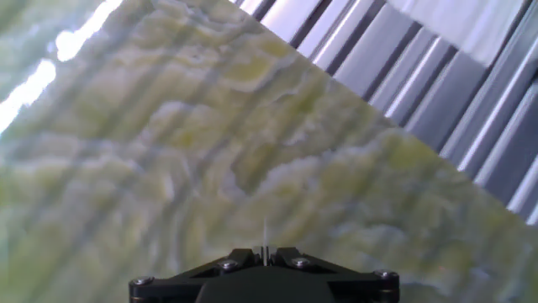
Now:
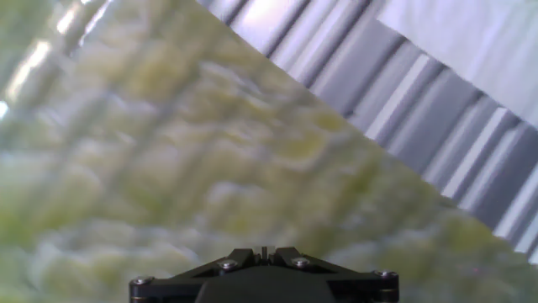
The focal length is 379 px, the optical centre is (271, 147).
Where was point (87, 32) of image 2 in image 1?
out of view
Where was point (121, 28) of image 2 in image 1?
out of view
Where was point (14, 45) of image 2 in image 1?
[5, 13]
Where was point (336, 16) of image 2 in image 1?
out of view
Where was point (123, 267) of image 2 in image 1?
[115, 237]
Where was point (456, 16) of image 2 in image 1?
out of view
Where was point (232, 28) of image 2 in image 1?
out of view
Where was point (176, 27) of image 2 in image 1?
out of view
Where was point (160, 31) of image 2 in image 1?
out of view
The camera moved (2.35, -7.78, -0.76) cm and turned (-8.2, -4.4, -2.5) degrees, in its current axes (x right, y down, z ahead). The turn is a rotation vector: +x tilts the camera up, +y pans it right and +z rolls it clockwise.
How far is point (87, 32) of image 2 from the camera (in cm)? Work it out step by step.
Match in image 1: out of view, so can't triangulate
Depth ≈ 31.2 cm
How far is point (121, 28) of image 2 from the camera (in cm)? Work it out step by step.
Match in image 1: out of view, so can't triangulate
Depth ≈ 31.3 cm
